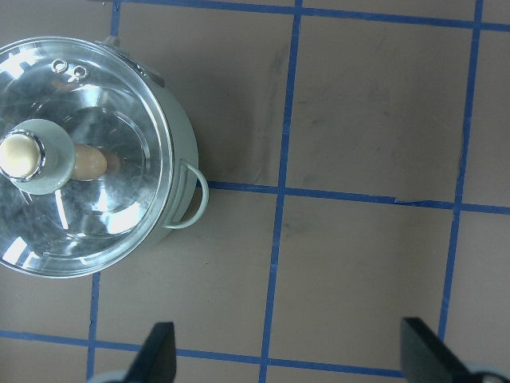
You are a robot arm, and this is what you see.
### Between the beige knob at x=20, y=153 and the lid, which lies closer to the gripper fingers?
beige knob

